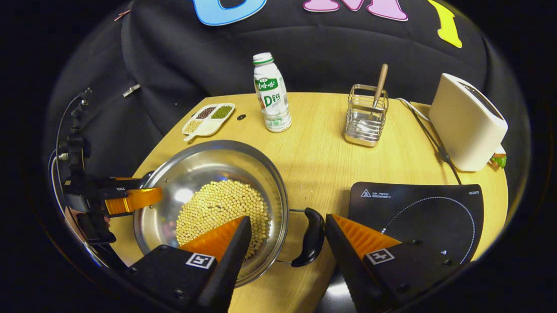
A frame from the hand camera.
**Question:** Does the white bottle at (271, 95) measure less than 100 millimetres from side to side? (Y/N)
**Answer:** Y

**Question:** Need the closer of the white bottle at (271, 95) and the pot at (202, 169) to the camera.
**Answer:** the pot

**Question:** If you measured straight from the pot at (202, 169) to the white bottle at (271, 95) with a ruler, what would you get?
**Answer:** 8.3 inches

